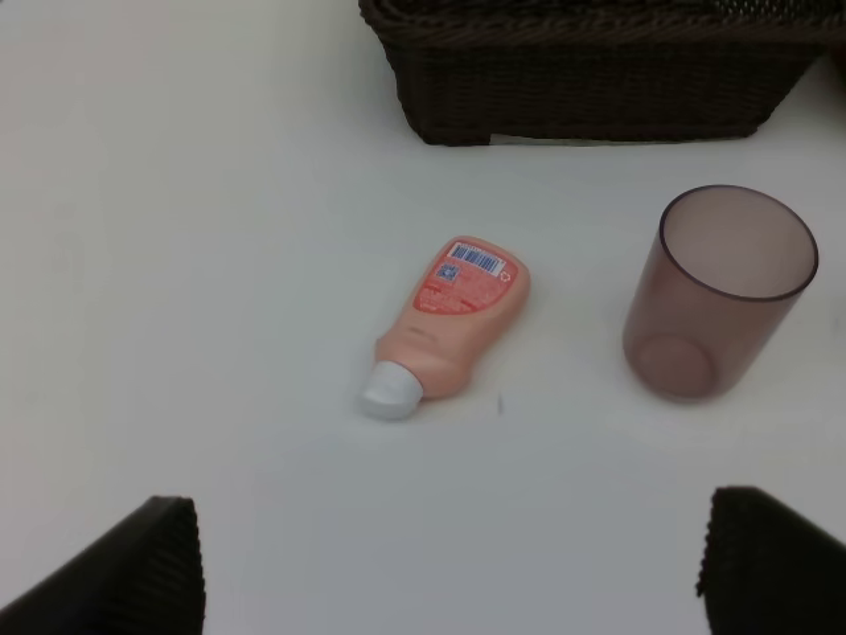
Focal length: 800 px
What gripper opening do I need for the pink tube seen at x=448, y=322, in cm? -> About 4.9 centimetres.
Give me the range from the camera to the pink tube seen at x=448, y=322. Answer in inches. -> About 16.3 inches.
